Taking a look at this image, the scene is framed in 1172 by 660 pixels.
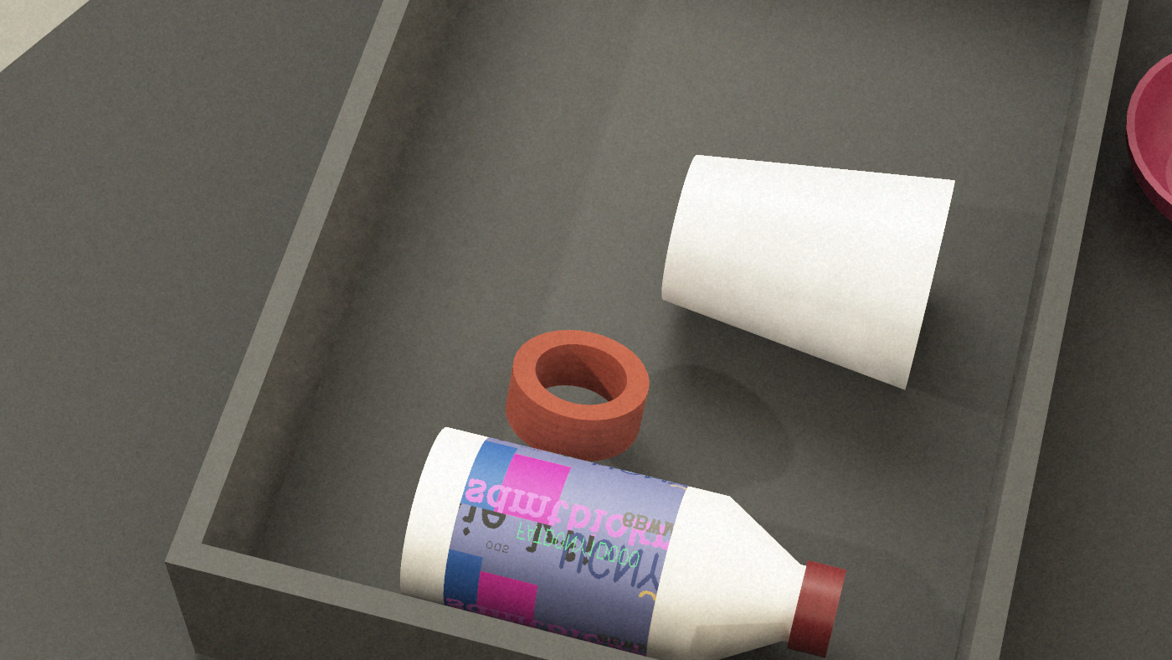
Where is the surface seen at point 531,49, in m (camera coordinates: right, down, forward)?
(-0.022, -0.110, 0.955)

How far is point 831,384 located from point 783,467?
3.9cm

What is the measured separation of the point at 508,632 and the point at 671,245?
16.2 cm

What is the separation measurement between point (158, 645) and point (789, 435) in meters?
0.234

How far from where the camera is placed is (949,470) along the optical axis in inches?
34.05

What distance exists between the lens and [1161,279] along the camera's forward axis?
909 mm

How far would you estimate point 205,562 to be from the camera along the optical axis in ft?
2.512

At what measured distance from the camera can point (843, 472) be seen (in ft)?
2.835

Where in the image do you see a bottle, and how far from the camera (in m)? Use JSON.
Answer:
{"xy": [606, 555], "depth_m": 0.785}

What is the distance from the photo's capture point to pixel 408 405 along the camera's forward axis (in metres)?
0.876

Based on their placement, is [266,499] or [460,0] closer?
[266,499]

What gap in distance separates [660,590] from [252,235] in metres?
0.233

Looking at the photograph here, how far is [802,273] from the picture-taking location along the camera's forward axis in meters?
0.833

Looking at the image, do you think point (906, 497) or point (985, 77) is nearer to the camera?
point (906, 497)

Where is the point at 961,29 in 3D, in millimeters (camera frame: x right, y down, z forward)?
(149, -119, 962)

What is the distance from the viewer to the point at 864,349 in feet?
2.751

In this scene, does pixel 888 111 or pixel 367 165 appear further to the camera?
pixel 888 111

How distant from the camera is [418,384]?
0.880 meters
